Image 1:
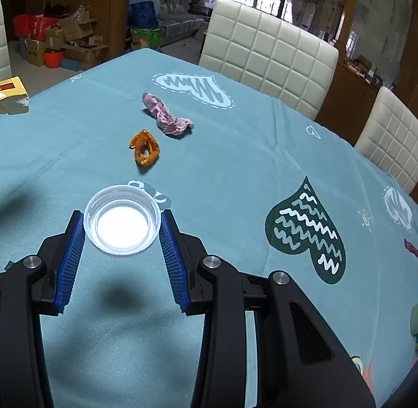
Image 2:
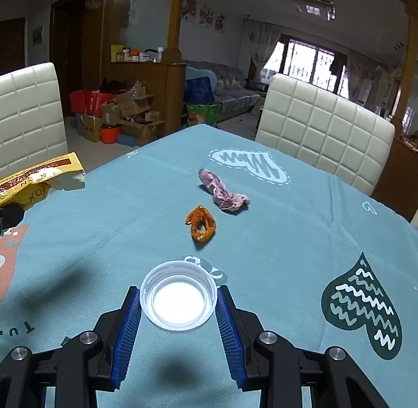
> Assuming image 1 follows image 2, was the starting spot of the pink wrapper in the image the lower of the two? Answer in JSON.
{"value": "yes"}
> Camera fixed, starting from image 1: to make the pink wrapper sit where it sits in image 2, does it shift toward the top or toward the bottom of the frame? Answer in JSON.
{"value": "toward the bottom"}
